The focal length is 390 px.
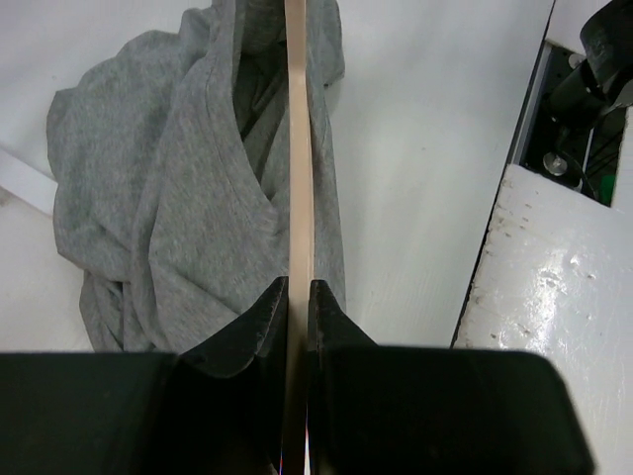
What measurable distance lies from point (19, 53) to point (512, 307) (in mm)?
574

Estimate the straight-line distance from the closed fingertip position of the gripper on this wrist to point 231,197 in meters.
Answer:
0.184

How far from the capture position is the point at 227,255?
0.302 m

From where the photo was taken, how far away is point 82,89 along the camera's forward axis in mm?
389

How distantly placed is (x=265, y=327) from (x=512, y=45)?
0.557 m

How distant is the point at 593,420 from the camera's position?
360 millimetres

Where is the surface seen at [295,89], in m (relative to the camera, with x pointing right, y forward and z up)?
(-0.007, 0.148, 0.059)

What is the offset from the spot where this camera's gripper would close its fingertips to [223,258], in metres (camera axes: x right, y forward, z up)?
(-0.065, 0.153, 0.005)

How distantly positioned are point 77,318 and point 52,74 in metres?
0.260

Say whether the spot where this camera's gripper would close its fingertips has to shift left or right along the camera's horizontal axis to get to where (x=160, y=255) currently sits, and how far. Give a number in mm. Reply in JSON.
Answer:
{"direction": "left", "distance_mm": 115}

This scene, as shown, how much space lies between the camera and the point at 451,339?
14.53 inches

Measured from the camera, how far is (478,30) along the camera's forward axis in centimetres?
49.6

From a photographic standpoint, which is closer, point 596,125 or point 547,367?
point 547,367

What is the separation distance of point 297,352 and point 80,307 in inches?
11.07

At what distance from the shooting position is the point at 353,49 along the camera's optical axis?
45.9cm

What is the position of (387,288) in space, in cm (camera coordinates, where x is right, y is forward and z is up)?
(7.2, 37.6, -4.4)

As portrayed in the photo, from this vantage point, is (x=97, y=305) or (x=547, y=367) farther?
(x=97, y=305)

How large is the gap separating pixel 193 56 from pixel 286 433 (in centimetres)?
37.9

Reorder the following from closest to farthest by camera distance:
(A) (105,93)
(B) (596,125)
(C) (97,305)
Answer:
(C) (97,305), (A) (105,93), (B) (596,125)

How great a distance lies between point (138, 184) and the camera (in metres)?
0.332

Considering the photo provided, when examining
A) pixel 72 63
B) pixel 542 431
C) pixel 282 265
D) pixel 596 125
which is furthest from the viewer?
pixel 596 125

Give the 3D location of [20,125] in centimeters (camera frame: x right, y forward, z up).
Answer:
(-29.1, 37.9, 11.7)

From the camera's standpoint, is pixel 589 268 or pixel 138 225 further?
pixel 589 268

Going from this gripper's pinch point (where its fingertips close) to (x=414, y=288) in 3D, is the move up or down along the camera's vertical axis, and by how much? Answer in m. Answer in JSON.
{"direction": "down", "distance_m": 0.027}

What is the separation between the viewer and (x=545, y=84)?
473 millimetres

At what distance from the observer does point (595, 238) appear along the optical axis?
1.381 feet

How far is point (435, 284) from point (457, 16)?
1.187ft
